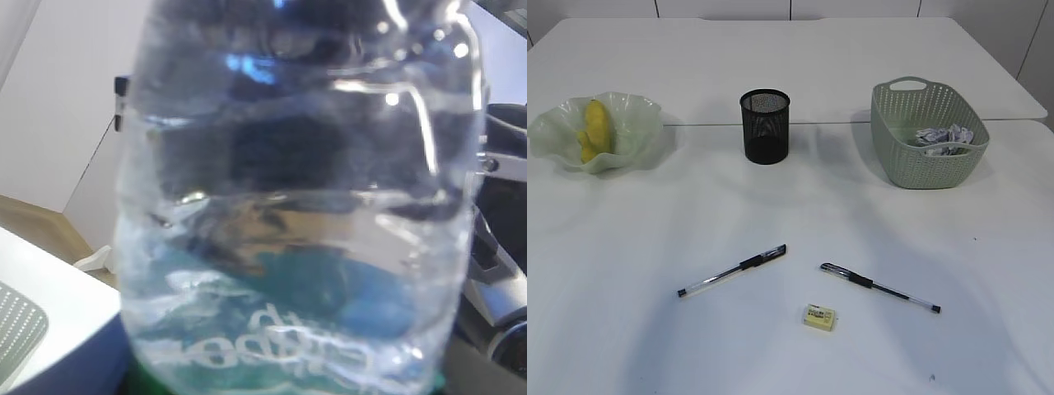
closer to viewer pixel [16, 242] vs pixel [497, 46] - Pixel [16, 242].
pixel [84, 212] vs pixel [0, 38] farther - Pixel [84, 212].
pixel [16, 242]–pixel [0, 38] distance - 1.09 meters.
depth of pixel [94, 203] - 1.92 meters.
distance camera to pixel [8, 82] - 1.63 meters.
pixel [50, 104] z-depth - 1.71 meters.
